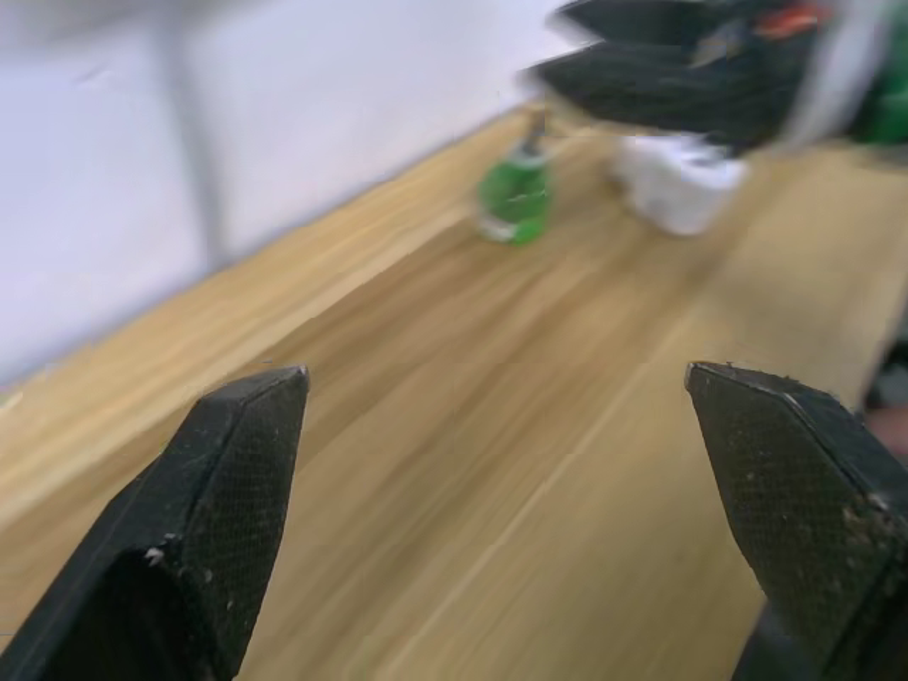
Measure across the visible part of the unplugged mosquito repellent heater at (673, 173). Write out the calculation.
True size ~ 8.0 cm
Edges: (621, 139), (724, 208)
Apparent size = sqrt((724 - 621)**2 + (208 - 139)**2) = 124 px
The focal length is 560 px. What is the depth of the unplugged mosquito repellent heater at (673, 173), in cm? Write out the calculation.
Distance from the camera = focal length * true size / apparent size = 560 * 8.0 / 124 = 36.1 cm
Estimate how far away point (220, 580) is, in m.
0.065
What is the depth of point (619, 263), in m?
0.359
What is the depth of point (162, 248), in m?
0.255
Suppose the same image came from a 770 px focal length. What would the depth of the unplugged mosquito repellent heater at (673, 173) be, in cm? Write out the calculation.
Distance from the camera = focal length * true size / apparent size = 770 * 8.0 / 124 = 49.7 cm
